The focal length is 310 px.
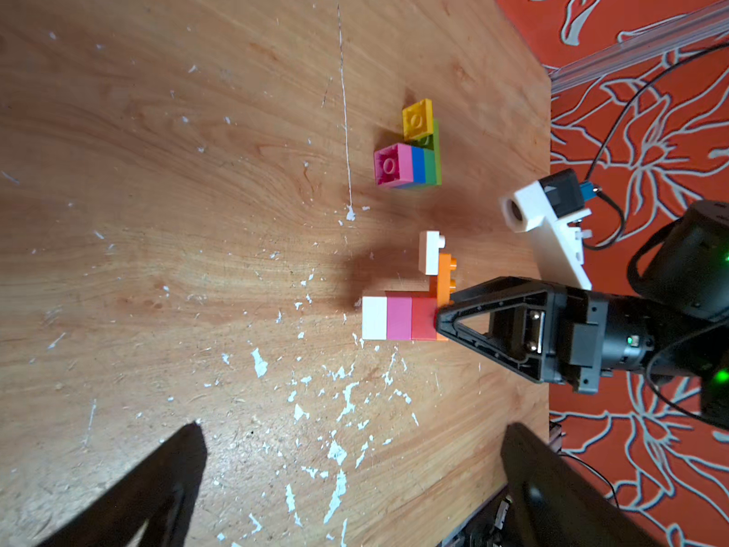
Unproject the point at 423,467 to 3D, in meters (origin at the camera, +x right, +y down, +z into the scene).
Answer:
(0.065, 0.202, 0.352)

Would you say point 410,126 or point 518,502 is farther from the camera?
point 410,126

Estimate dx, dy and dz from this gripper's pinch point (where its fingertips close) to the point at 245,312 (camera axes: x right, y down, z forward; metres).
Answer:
(-0.080, -0.022, 0.115)

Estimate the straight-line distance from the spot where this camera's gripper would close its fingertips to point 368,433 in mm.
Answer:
218

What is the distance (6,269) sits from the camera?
0.134m

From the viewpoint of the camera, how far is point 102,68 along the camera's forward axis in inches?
6.13

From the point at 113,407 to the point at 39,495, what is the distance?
42 millimetres

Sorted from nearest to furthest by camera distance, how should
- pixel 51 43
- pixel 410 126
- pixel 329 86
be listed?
pixel 51 43 → pixel 329 86 → pixel 410 126

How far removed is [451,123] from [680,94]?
52.4 cm

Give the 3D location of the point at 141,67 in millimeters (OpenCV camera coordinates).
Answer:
(-129, -111, 168)

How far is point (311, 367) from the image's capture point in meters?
0.249

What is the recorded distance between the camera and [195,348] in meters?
0.190

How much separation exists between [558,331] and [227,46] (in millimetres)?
302

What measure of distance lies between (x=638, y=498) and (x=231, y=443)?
76.1 centimetres

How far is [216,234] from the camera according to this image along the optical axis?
0.198 m

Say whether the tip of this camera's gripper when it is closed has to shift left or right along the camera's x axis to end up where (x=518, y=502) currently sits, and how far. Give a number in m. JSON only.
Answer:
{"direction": "right", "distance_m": 0.047}

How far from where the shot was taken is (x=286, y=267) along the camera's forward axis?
233mm

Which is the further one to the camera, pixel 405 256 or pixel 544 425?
pixel 544 425

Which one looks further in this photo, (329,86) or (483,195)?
(483,195)

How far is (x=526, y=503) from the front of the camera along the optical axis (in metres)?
0.085

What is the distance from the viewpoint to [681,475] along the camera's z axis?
21.96 inches

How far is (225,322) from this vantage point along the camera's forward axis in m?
0.202

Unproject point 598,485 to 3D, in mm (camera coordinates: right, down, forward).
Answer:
(460, 393, 637)

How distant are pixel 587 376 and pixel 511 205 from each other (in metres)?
0.126

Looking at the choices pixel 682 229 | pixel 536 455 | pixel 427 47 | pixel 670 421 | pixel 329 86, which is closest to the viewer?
pixel 536 455

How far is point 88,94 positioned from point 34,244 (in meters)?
0.077

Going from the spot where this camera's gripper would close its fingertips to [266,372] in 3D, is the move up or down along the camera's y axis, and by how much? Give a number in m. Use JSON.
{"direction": "down", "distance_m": 0.020}
